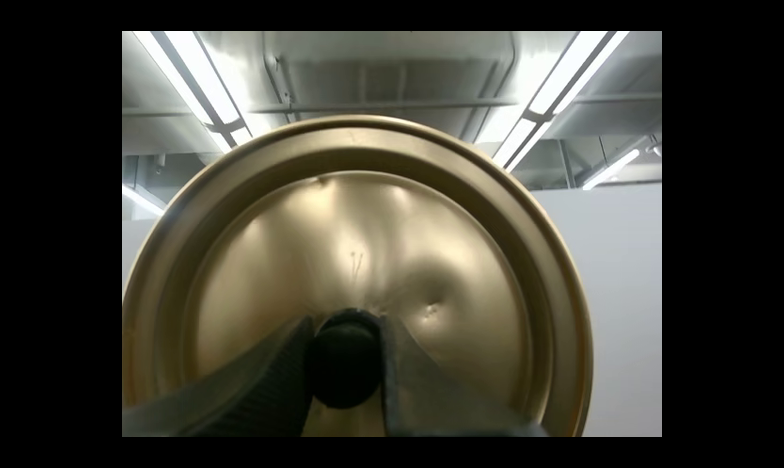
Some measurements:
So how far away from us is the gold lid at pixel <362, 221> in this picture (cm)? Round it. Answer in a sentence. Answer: The gold lid at pixel <362, 221> has a depth from the camera of 15 cm.
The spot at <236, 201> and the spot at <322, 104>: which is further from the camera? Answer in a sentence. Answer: Of the spot at <236, 201> and the spot at <322, 104>, the one farther from the camera is the spot at <322, 104>.
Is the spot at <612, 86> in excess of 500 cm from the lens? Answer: no
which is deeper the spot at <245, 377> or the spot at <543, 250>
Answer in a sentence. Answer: Between the spot at <245, 377> and the spot at <543, 250>, the more distant from the lens is the spot at <543, 250>.
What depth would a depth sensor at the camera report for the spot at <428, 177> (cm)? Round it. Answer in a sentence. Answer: Measured from the camera, the spot at <428, 177> is 16 cm away.
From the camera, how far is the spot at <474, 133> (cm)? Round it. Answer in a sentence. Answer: The z-distance from the camera to the spot at <474, 133> is 268 cm.
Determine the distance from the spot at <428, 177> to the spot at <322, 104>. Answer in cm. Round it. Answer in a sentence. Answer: The direct distance between the spot at <428, 177> and the spot at <322, 104> works out to 228 cm.
